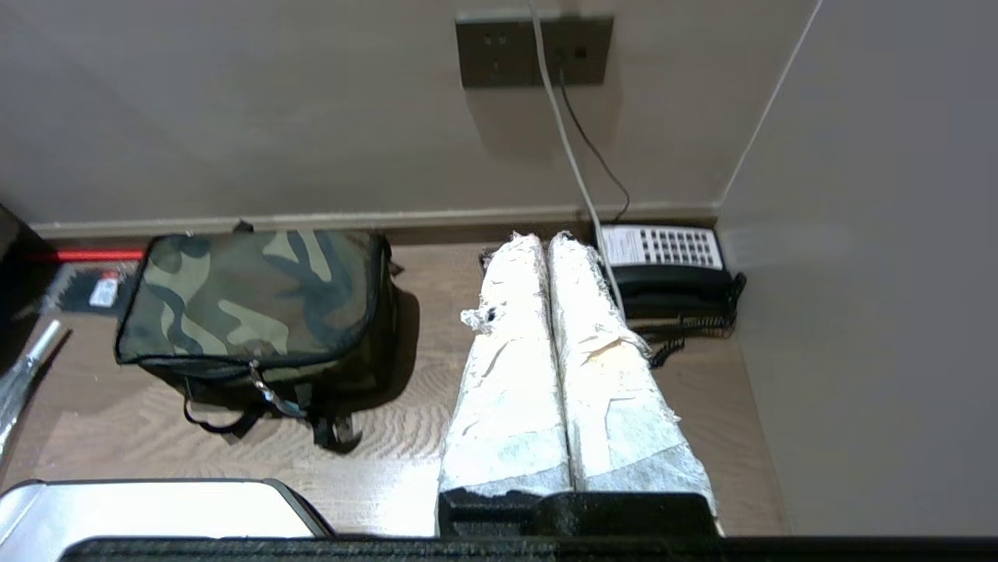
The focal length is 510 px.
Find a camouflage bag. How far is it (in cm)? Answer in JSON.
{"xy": [258, 325], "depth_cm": 62.8}
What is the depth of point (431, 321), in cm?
81.5
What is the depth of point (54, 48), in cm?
58.2
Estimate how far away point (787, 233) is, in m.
0.627
